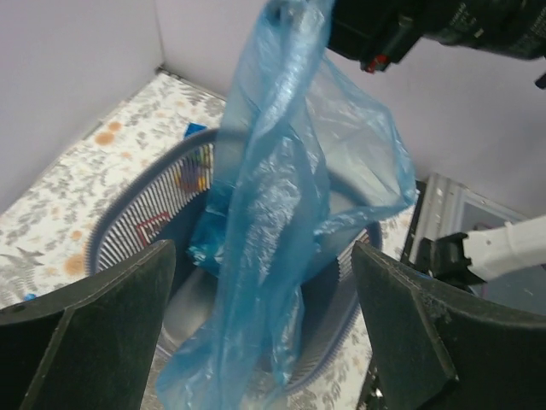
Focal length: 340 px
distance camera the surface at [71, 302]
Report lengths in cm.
7.7 cm
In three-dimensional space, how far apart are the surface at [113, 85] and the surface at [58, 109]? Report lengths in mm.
153 mm
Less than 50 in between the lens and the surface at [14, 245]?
yep
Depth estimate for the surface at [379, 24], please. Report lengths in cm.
23.2 cm
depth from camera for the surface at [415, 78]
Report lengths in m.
0.653 m
